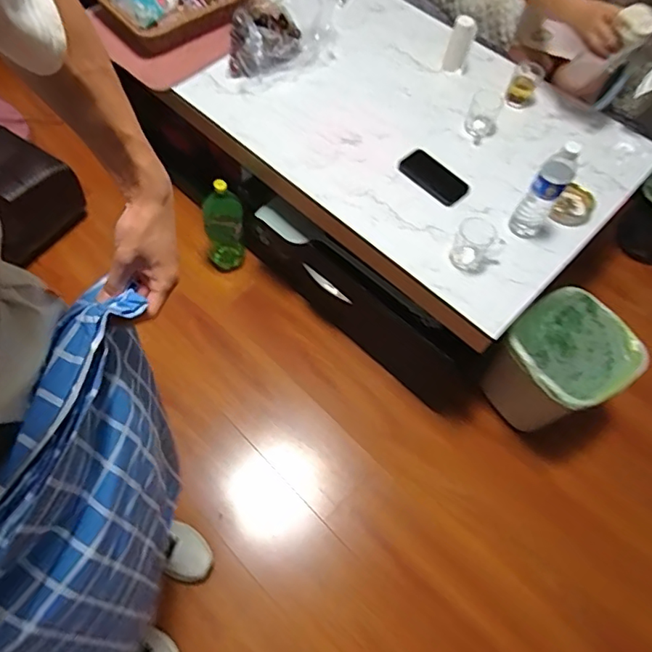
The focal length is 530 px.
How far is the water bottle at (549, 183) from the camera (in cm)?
106.6
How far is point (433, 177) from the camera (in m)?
1.189
